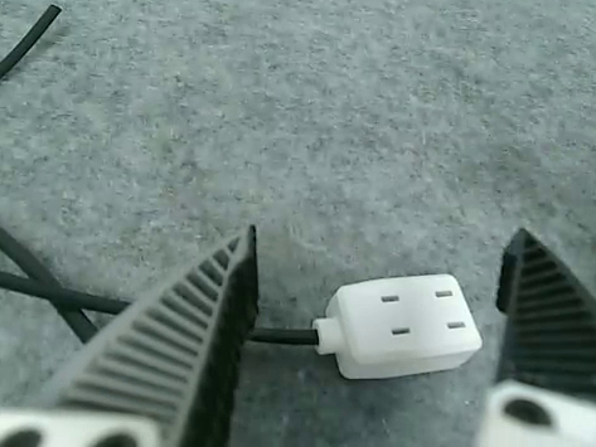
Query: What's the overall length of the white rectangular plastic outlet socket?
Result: About 5.4 cm
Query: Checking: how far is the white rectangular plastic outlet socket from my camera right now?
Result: About 19.2 cm
